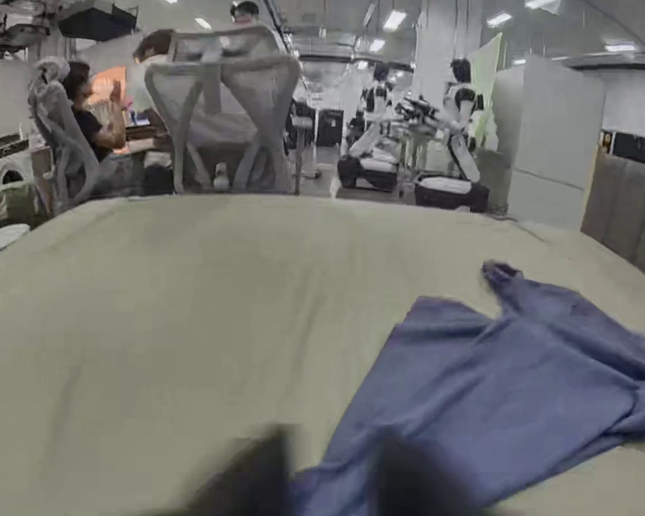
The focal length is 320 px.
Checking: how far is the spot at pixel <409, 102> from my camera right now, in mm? 2600 millimeters
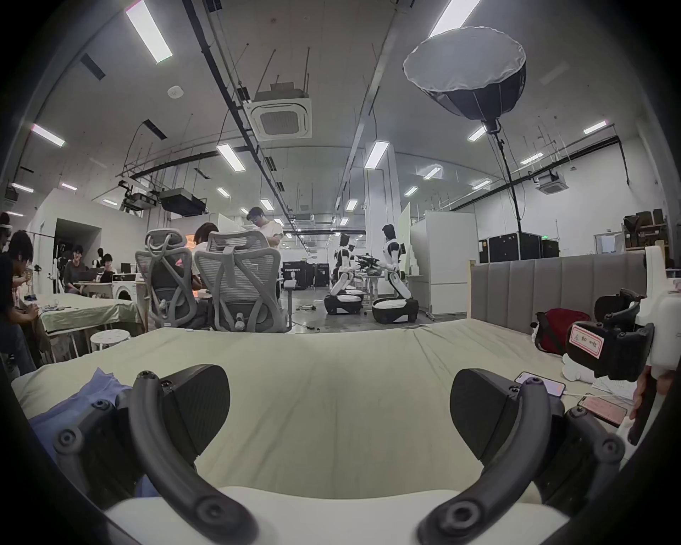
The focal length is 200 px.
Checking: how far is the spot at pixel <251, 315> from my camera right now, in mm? 1063 millimeters
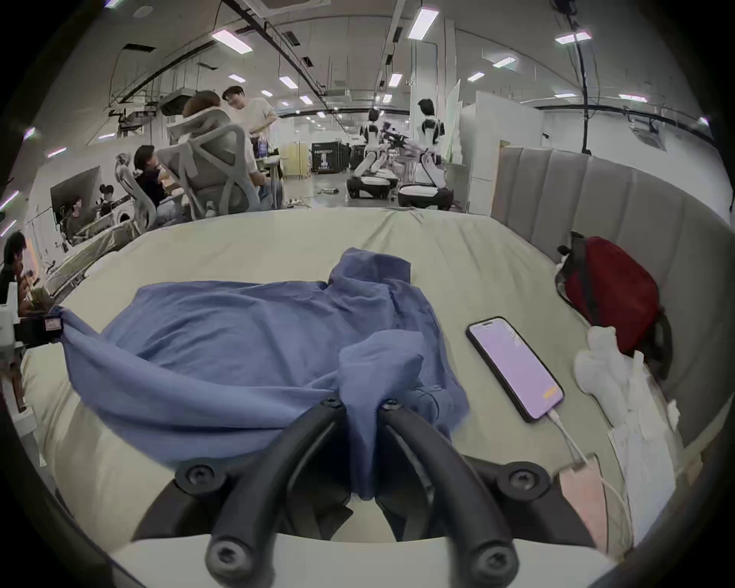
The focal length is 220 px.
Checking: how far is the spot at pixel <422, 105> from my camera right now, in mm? 1935 millimeters
